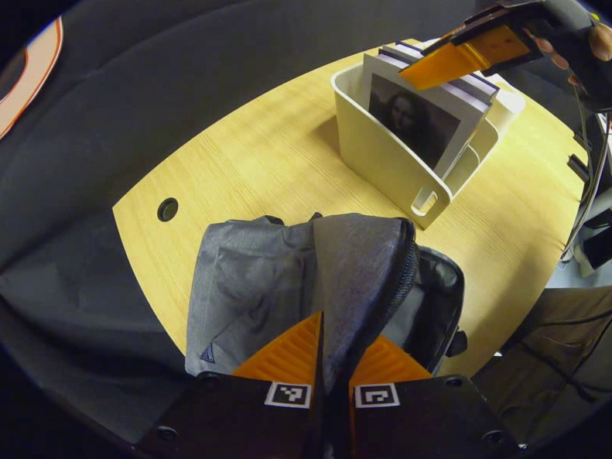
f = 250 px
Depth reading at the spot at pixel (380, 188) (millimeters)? Roughly 398 millimeters.
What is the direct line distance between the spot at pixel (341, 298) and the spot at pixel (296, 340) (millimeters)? Close to 35 millimeters.
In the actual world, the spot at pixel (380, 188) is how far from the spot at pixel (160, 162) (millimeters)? About 509 millimeters.
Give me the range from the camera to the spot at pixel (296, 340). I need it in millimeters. I'd estimate 111 millimeters.
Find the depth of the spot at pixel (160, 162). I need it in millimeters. 511 millimeters, roughly.
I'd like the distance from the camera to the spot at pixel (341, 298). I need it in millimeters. Close to 126 millimeters.
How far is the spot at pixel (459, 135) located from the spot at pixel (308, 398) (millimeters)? It's about 285 millimeters.
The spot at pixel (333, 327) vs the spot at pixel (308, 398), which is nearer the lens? It's the spot at pixel (308, 398).
